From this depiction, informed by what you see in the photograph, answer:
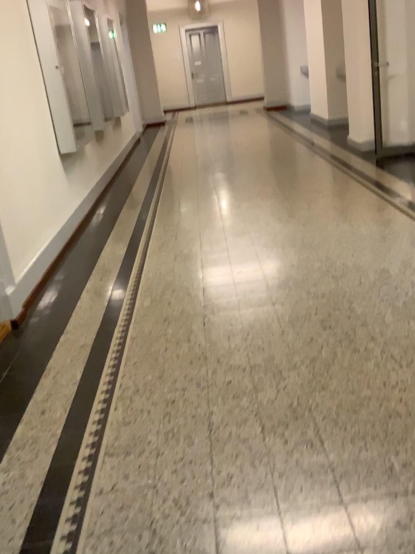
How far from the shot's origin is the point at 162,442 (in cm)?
235

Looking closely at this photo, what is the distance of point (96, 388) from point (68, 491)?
710 millimetres

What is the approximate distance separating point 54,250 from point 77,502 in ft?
9.16

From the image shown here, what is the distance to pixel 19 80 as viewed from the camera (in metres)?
4.61

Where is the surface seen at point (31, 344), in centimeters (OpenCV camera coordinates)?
(-96, 37, 337)

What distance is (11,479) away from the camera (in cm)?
227

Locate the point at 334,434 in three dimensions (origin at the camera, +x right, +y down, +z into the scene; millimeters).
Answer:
(465, 570, 2260)

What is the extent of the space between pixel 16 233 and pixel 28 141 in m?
0.87

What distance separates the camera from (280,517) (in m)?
1.91

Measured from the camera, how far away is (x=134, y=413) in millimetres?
2577

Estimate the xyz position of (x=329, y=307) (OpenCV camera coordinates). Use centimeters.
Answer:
(66, 17, 332)

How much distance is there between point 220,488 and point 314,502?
315 mm

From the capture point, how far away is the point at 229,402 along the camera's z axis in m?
2.56

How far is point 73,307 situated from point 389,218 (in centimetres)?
246

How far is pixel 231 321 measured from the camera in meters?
3.32

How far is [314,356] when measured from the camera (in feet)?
9.29

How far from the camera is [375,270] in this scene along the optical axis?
3736 millimetres
